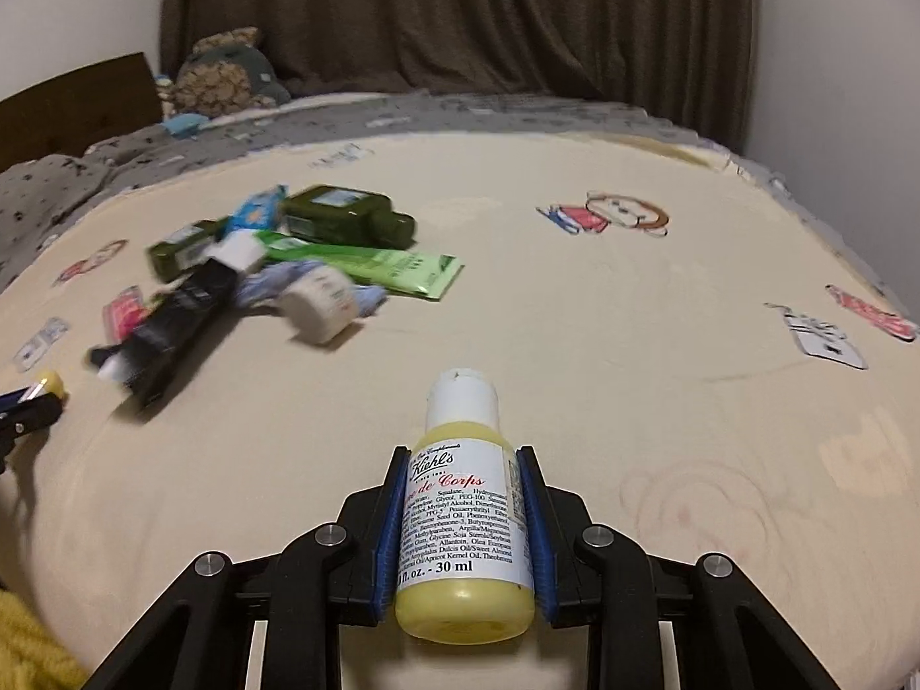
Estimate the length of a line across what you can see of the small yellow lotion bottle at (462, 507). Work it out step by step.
Real size ~ 2.8 cm
Edge pixels: (403, 507), (524, 507)
Size in pixels = 524 - 403 = 121 px
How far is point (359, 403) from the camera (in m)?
0.163
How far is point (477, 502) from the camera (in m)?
0.086
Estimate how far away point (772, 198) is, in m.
0.375
